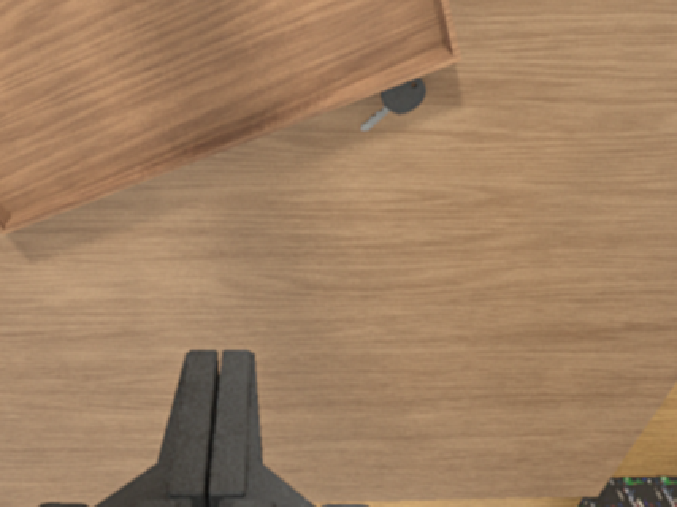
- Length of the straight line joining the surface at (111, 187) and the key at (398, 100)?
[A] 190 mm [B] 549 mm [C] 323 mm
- [A]
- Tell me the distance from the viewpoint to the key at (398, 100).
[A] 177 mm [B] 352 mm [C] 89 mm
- [B]
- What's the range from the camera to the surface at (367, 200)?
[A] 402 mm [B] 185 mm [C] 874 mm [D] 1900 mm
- [A]
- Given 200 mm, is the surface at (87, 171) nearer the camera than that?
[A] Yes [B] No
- [B]
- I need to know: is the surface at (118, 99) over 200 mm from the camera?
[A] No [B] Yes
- [B]
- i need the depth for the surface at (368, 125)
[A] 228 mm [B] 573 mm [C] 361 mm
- [C]
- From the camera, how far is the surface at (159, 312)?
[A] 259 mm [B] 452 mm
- [B]
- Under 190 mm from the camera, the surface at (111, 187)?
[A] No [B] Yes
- [A]
